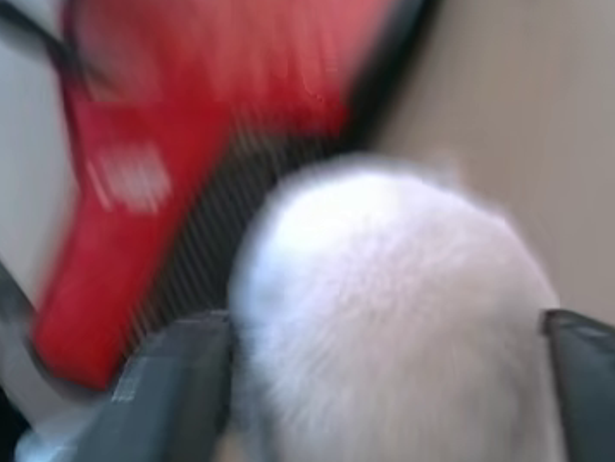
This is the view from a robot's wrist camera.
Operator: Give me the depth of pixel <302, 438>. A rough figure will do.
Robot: about 12 centimeters
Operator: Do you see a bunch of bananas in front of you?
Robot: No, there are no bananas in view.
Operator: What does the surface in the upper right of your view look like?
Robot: It is a plain, blurry beige or tan surface.
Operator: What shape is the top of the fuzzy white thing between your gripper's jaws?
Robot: Its top is rounded, like a dome.
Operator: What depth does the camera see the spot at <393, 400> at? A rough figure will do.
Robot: about 12 centimeters
